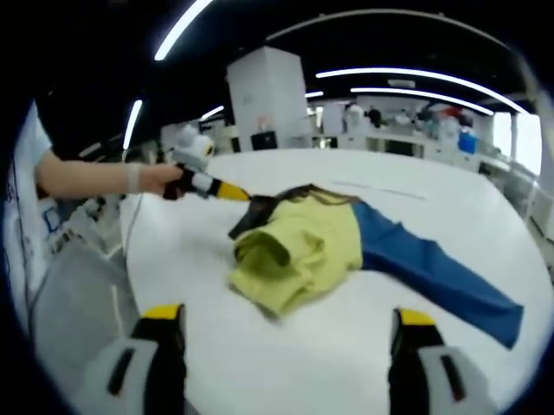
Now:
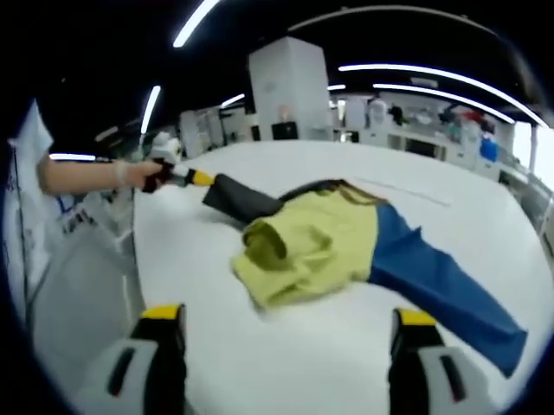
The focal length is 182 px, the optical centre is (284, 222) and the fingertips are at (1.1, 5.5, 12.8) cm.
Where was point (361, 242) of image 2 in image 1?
[348, 240]
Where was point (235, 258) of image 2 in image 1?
[231, 274]
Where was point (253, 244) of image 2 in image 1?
[247, 257]
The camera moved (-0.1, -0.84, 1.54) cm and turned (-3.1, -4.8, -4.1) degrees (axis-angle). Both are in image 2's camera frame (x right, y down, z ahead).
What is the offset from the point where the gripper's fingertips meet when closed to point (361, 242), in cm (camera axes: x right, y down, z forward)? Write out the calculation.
In image 1: (348, 240)
Lens distortion: small
Corrected for the turn = (348, 240) rotated by (3.1, 4.8, 4.1) degrees = (364, 236)
Shift in y = 236 − 242 = -6 px, too small to triangulate
Depth ≈ 26.1 cm
Right of the camera ≈ 11.7 cm
Down from the camera ≈ 3.1 cm
Offset = (right, down, depth) − fingertips = (11.7, 3.1, 26.1) − (1.1, 5.5, 12.8) = (10.6, -2.4, 13.3) cm
Between the fingers? no
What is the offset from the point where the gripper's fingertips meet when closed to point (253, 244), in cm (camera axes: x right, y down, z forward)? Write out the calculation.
In image 1: (247, 257)
Lens distortion: small
Corrected for the turn = (247, 257) rotated by (3.1, 4.8, 4.1) degrees = (261, 244)
Shift in x = 261 − 253 = 8 px, too small to triangulate
Depth ≈ 25.2 cm
Right of the camera ≈ -4.5 cm
Down from the camera ≈ 3.0 cm
Offset = (right, down, depth) − fingertips = (-4.5, 3.0, 25.2) − (1.1, 5.5, 12.8) = (-5.6, -2.5, 12.4) cm
Between the fingers? no
